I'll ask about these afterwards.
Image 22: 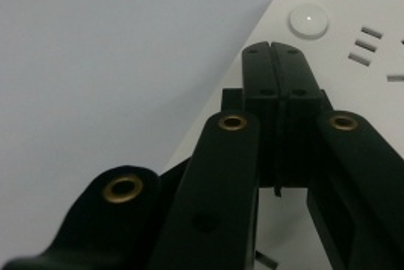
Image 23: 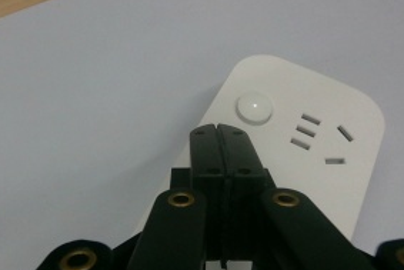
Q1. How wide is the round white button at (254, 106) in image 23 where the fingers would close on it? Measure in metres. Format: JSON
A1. {"result_m": 0.014}

